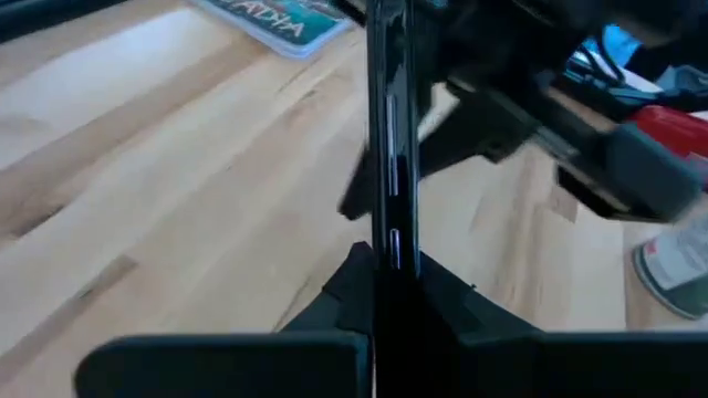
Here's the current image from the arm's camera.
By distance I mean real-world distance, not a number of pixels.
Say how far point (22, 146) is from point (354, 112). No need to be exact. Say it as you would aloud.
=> two hundred thirty-one millimetres
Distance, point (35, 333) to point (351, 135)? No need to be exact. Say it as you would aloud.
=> two hundred thirty millimetres
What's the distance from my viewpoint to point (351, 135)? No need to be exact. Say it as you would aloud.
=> three hundred millimetres
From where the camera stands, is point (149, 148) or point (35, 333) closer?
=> point (35, 333)
